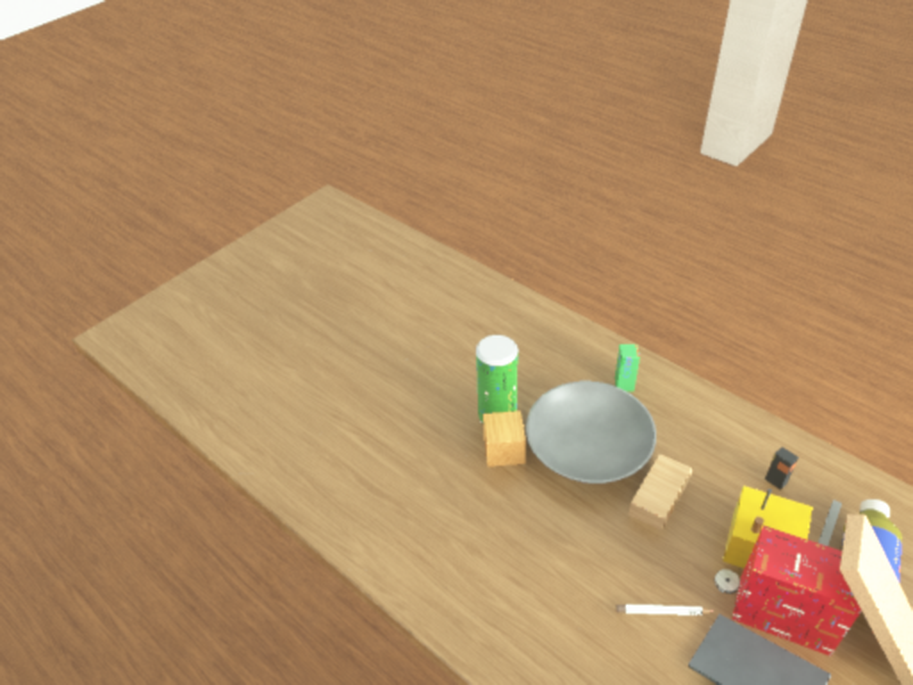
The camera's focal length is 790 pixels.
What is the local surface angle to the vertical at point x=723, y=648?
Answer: roughly 81 degrees
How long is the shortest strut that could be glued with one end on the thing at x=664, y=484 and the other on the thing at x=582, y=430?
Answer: roughly 0.9 cm
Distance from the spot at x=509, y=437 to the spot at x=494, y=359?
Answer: roughly 10.4 cm
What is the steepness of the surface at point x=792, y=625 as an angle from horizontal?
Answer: roughly 90 degrees
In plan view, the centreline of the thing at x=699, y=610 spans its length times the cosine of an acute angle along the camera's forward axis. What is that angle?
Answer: roughly 84 degrees
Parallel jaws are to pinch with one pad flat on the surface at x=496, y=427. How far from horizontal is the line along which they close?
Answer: roughly 89 degrees
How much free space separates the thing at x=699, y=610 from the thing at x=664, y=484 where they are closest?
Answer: roughly 9.8 cm
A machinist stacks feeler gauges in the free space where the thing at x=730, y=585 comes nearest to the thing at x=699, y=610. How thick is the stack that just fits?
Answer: roughly 2.8 cm
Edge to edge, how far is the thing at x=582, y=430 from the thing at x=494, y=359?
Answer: roughly 2.1 cm
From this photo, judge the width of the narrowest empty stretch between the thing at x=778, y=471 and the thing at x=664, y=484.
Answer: roughly 9.4 cm
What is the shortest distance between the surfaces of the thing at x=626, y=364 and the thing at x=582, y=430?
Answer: roughly 2.2 cm
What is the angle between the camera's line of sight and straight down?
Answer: roughly 45 degrees
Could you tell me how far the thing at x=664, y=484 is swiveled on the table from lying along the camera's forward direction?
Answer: roughly 36 degrees
